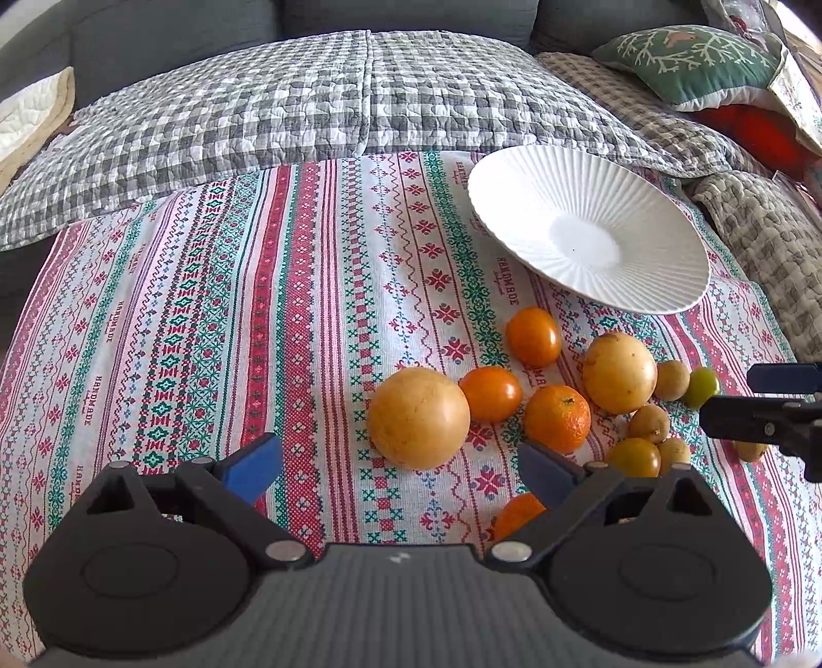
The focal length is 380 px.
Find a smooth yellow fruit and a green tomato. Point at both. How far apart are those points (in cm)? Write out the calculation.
Smooth yellow fruit: pixel (417, 421), depth ≈ 17.1 cm
Green tomato: pixel (703, 386), depth ≈ 19.5 cm
Gap across the image ≈ 19.4 cm
Depth gap = 19.5 - 17.1 = 2.4 cm
Straight-line distance = √(gap across the image² + depth gap²) = √(19.4² + 2.4²) = 19.5 cm
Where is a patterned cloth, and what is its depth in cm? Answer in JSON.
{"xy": [186, 323], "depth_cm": 24.7}
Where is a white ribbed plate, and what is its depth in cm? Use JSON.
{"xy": [580, 219], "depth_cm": 30.2}
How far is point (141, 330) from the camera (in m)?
0.24
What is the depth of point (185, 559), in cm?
5.2
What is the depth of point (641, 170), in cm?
36.3
